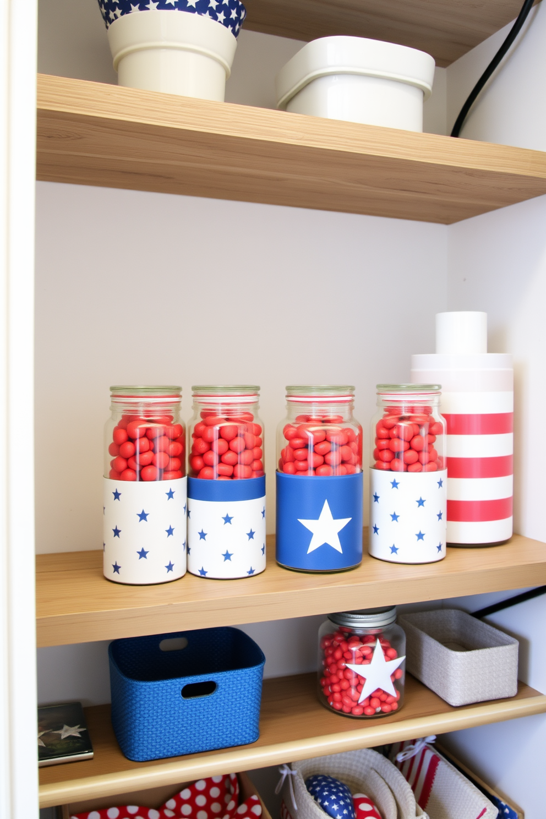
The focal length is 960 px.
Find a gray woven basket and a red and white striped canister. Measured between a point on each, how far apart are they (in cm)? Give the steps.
Gray woven basket: pixel (460, 656), depth: about 109.4 cm
Red and white striped canister: pixel (473, 427), depth: about 109.2 cm
Offset across the image: about 26.0 cm
Depth offset = 109.4 - 109.2 = 0.2 cm
Total distance = sqrt(offset across the image^2 + depth offset^2) = sqrt(26.0^2 + 0.2^2) = 26.0 cm
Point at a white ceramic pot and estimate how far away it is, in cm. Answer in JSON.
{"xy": [357, 81], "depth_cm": 99.4}
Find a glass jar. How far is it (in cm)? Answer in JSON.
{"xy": [145, 486], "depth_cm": 95.8}
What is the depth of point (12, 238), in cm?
74.6
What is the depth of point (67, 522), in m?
1.11
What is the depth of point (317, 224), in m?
1.21
